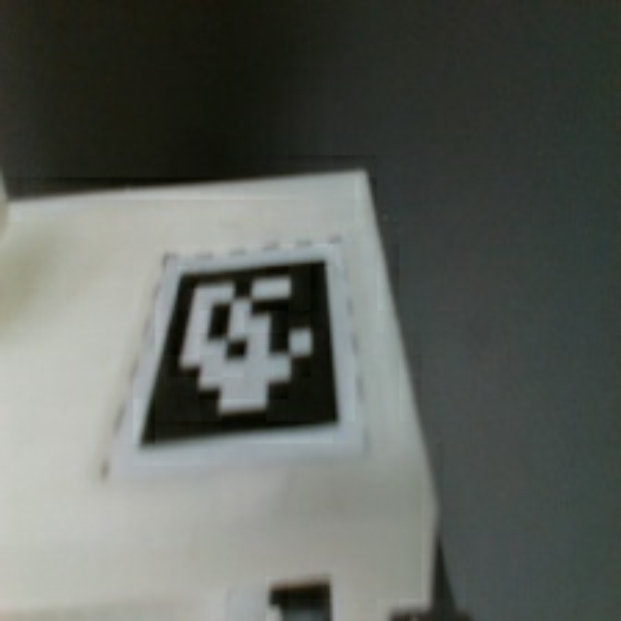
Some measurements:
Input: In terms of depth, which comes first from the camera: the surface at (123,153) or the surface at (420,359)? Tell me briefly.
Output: The closer one is the surface at (123,153).
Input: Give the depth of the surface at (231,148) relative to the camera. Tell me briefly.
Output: Roughly 0.128 meters.
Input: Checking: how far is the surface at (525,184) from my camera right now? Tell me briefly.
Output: Maybe 0.137 meters.
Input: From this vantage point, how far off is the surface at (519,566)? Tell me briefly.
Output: Roughly 0.176 meters.
